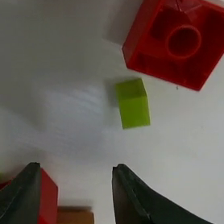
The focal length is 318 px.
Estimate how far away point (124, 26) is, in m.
0.13
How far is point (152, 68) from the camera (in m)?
0.12
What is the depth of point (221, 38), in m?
0.11
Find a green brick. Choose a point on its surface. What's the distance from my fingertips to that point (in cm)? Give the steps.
Where the fingertips would meet: at (75, 170), depth ≈ 14.9 cm
Green brick: at (131, 103), depth ≈ 13.8 cm
Forward = object depth − fingertip depth = 13.8 − 14.9 = -1.1 cm
Right of the fingertips ≈ 2.5 cm
Down from the fingertips ≈ -3.0 cm
Straight-line distance = √(forward² + right² + down²) = √((-1.1)² + 2.5² + (-3.0)²) = 4.1 cm
